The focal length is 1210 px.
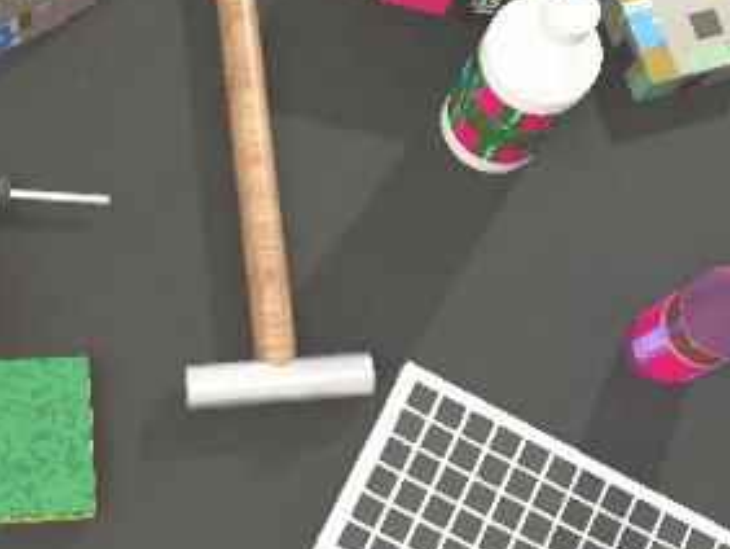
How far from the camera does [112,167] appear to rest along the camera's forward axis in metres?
0.754

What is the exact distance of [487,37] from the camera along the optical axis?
27.97 inches

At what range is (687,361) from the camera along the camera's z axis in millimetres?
723

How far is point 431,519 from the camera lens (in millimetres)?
709

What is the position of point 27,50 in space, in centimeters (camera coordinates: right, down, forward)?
(-21.3, -14.1, 76.5)

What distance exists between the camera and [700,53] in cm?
82.4

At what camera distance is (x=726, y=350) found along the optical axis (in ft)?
2.267

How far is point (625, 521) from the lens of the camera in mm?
734

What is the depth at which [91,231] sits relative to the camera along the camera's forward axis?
739mm

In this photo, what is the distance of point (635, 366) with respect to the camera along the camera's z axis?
773 millimetres
